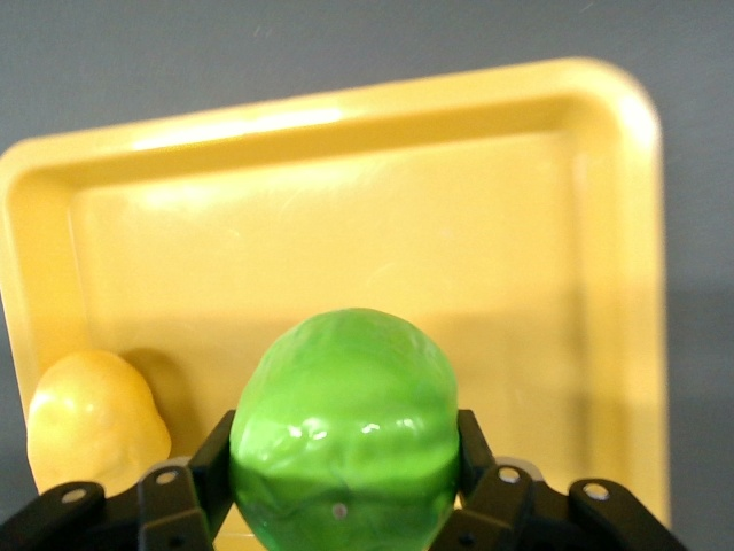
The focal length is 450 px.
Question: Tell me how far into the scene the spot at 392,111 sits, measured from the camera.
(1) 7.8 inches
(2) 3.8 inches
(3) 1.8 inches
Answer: (1)

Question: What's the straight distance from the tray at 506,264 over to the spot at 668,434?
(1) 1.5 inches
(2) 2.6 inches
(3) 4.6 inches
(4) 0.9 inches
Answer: (3)

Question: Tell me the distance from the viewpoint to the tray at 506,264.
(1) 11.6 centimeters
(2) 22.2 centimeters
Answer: (2)

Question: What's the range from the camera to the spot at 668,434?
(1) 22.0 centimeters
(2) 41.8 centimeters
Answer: (1)

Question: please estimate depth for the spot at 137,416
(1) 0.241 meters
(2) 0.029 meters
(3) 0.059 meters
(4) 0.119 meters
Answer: (1)

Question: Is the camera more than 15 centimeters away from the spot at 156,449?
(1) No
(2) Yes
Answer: (2)

